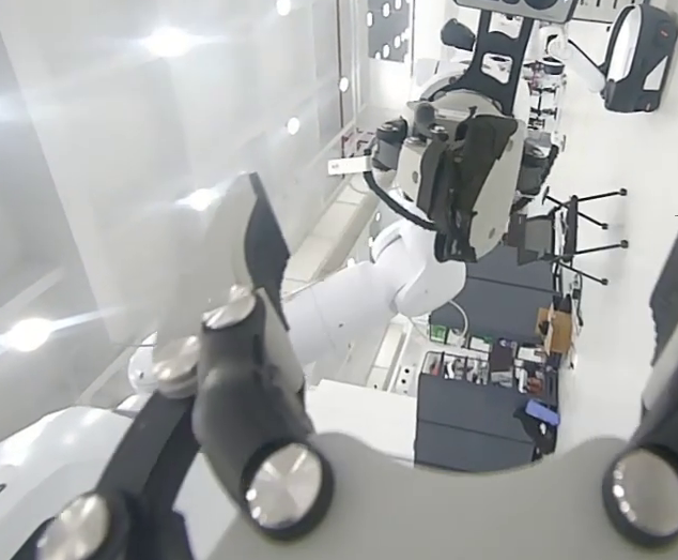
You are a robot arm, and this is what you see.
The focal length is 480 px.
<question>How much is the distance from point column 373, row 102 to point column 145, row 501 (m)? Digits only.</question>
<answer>8.8</answer>
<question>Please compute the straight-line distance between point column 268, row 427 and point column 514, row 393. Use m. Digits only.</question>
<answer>5.7</answer>
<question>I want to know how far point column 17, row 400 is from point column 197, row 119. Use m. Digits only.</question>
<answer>3.2</answer>
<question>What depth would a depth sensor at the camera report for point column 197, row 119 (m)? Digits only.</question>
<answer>6.2</answer>
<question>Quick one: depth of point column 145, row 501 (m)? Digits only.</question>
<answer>0.1</answer>
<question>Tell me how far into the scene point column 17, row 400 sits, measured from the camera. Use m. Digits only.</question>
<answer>5.9</answer>
